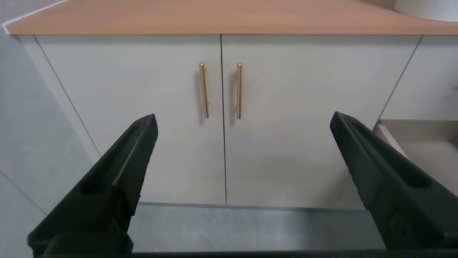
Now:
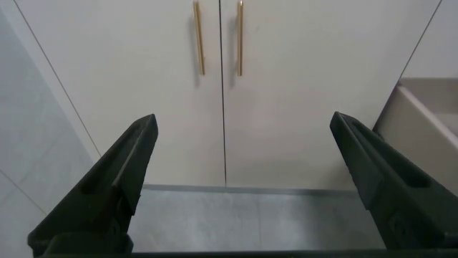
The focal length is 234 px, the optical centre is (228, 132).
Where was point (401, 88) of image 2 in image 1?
[381, 126]
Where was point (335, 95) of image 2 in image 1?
[323, 132]
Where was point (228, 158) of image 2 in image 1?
[229, 181]
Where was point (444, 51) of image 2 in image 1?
[417, 98]
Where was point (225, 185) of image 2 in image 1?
[225, 203]
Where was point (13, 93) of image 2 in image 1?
[42, 134]
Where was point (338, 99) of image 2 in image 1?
[326, 135]
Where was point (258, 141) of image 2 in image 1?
[256, 167]
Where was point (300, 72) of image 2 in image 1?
[292, 114]
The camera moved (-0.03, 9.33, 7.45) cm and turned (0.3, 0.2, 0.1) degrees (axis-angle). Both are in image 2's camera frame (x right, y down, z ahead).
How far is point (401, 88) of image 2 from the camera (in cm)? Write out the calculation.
In image 1: (381, 126)
Lens distortion: small
Corrected for the turn = (381, 126) rotated by (-0.3, -0.2, -0.1) degrees = (380, 127)
Shift in y = 127 - 88 = 39 px
Pixels from centre = 127 - 132 = -5 px
Depth = (focal length * move down - pixels from centre * move ahead) / shift = (234 * 9.33 - (-5) * 7.45) / 39 = (2183.22 - (-37.25)) / 39 = 2220.47 / 39 = 56.9 cm
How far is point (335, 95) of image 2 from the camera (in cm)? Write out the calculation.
In image 1: (323, 132)
Lens distortion: small
Corrected for the turn = (323, 132) rotated by (-0.3, -0.2, -0.1) degrees = (322, 133)
Shift in y = 133 - 95 = 38 px
Pixels from centre = 133 - 132 = 1 px
Depth = (focal length * move down - pixels from centre * move ahead) / shift = (234 * 9.33 - 1 * 7.45) / 38 = (2183.22 - 7.45) / 38 = 2175.77 / 38 = 57.3 cm
